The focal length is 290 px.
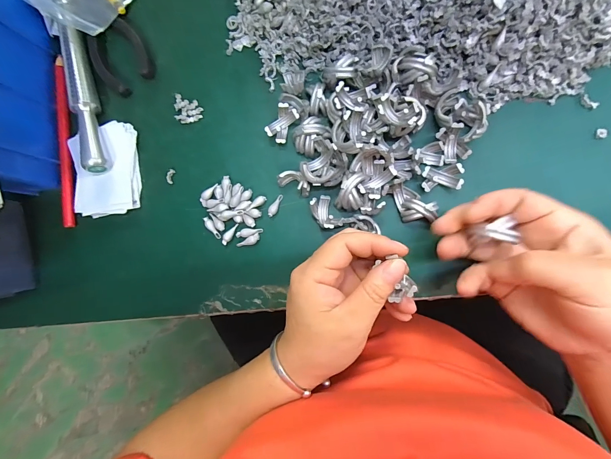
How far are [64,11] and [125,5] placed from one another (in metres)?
0.052

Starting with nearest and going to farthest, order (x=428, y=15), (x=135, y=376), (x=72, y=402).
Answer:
(x=428, y=15) < (x=135, y=376) < (x=72, y=402)

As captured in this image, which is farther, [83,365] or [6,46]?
[83,365]

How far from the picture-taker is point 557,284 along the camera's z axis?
0.540 ft

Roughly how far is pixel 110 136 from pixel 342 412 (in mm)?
302

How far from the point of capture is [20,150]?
0.248m

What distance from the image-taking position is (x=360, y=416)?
18.8 cm

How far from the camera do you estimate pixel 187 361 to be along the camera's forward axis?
112.0cm

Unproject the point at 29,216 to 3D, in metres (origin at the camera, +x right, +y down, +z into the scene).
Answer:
(-0.271, -0.013, 0.287)

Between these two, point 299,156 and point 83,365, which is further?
point 83,365

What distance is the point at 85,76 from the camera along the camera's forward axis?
10.74 inches

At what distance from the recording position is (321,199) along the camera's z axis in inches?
9.87

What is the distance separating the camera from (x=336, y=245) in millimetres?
195

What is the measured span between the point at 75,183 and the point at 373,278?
29.1cm

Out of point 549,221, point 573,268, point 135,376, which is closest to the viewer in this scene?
point 573,268

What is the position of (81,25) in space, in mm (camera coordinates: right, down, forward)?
(-202, -184, 264)

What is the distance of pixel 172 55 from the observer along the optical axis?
0.279 m

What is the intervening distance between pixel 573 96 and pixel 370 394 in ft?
0.924

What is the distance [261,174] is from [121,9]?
209 millimetres

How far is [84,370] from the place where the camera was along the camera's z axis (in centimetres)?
119.0

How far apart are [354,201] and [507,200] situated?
0.102 meters

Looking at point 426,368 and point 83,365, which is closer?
point 426,368

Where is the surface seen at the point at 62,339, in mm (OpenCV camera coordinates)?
(-1009, 456, 1216)
